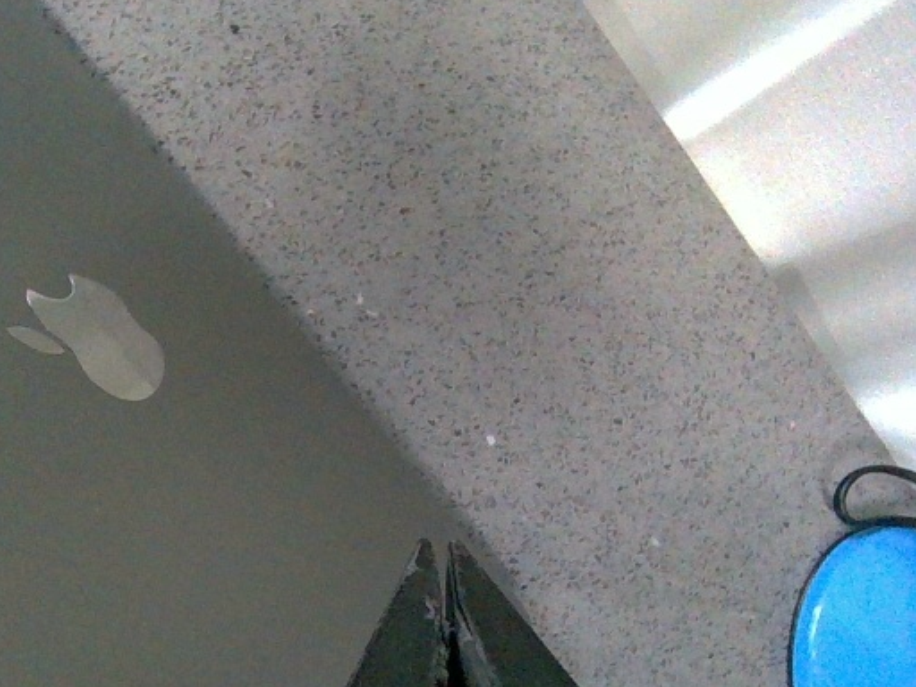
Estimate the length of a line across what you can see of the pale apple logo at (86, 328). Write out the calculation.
True span: about 4.8 cm
Edges: (26, 292), (163, 374)
Span in pixels = sqrt((163 - 26)^2 + (374 - 292)^2) = 160 px
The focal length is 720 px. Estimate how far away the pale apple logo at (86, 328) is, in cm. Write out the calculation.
Distance from the camera = focal length * true span / span in pixels = 720 * 4.8 / 160 = 21.6 cm
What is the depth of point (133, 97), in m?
0.249
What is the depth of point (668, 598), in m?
0.290
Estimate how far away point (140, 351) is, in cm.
22.7
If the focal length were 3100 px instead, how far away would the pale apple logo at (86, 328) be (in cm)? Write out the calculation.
Distance from the camera = focal length * true span / span in pixels = 3100 * 4.8 / 160 = 93.0 cm
